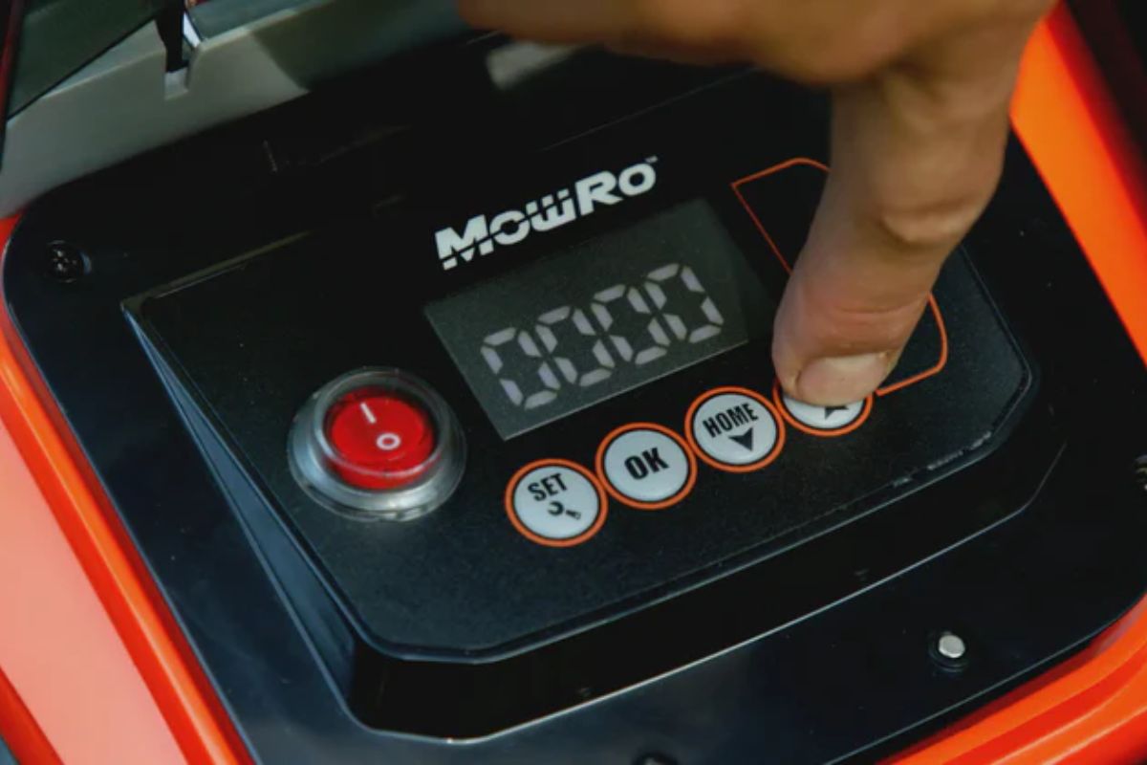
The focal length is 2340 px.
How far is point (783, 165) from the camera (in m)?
0.366
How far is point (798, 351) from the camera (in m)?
0.333
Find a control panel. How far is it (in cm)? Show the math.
Position in the image: (564, 390)
Edges: (206, 410), (1026, 362)
Span in pixels = √((1026 − 206)² + (410 − 362)²) = 821 px
True span ≈ 12.0 cm
Distance = focal length × true span ÷ span in pixels = 2340 × 12.0 ÷ 821 = 34.2 cm
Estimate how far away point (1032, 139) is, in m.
0.383
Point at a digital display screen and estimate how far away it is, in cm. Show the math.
Position in the image: (602, 317)
Edges: (458, 366), (750, 270)
Span in pixels = √((750 − 458)² + (366 − 270)²) = 307 px
True span ≈ 4.6 cm
Distance = focal length × true span ÷ span in pixels = 2340 × 4.6 ÷ 307 = 35.1 cm
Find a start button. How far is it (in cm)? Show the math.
Position in the image: (378, 445)
Edges: (292, 433), (465, 459)
Span in pixels = √((465 − 292)² + (459 − 433)²) = 175 px
True span ≈ 2.5 cm
Distance = focal length × true span ÷ span in pixels = 2340 × 2.5 ÷ 175 = 33.4 cm
